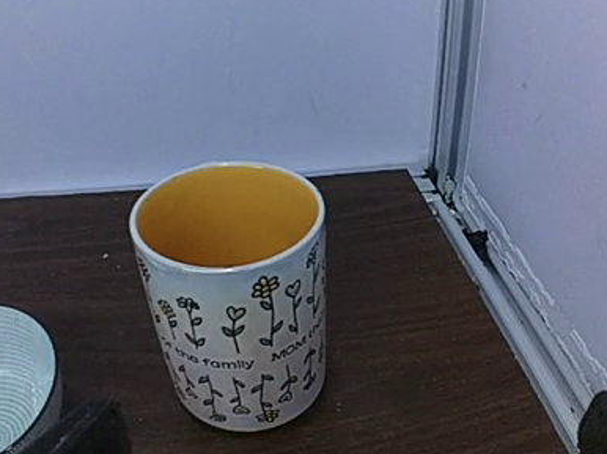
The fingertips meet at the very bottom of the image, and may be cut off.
My fingers vs the flowered mug: how far apart, left to right? I need it in m. Reply in plain English.

That's 0.04 metres left.

How far ahead of your fingertips is the flowered mug, counting only the way the gripper faces? I need it in m. Reply in plain English.

About 0.10 metres along the axis.

